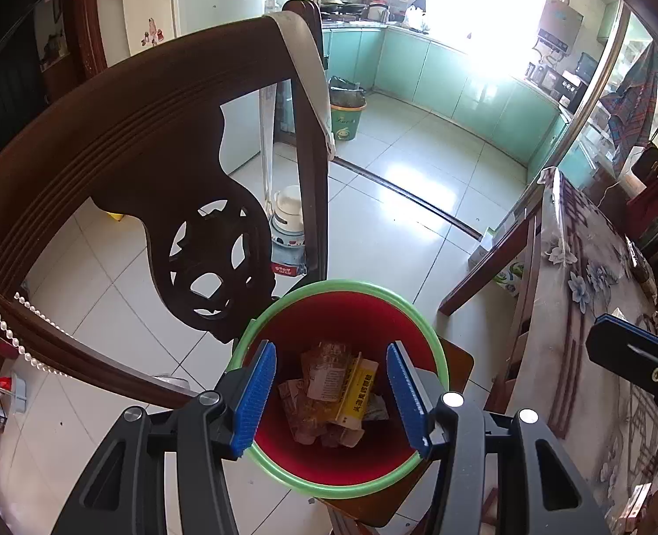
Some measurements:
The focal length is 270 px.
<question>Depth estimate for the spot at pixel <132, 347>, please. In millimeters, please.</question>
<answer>846 mm</answer>
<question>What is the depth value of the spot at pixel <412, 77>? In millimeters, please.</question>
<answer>1958 mm</answer>
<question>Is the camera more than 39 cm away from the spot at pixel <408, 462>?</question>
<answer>no</answer>
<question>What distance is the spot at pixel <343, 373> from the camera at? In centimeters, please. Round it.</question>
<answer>38 cm</answer>
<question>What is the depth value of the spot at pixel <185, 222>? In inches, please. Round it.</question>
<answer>9 in</answer>
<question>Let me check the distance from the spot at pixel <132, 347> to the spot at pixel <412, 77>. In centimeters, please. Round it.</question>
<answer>284 cm</answer>
